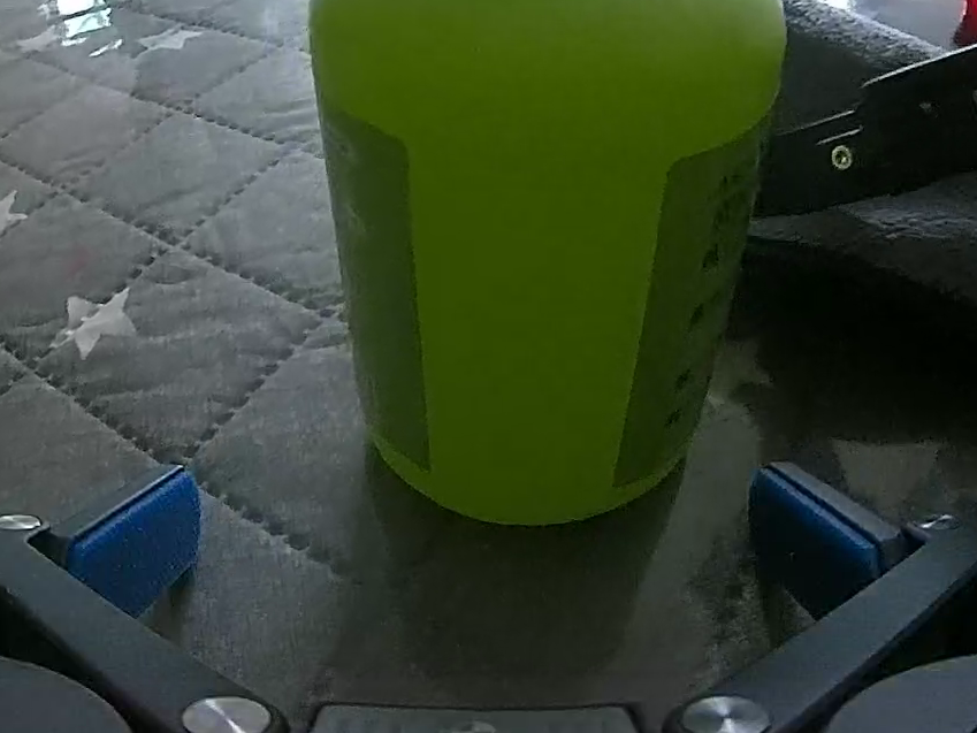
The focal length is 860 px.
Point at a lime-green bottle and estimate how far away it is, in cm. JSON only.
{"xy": [546, 70], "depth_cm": 10.1}
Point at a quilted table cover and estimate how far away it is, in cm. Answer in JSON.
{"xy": [15, 247], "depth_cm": 23.7}
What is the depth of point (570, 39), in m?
0.101
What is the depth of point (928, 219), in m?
0.180
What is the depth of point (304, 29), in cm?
34.9
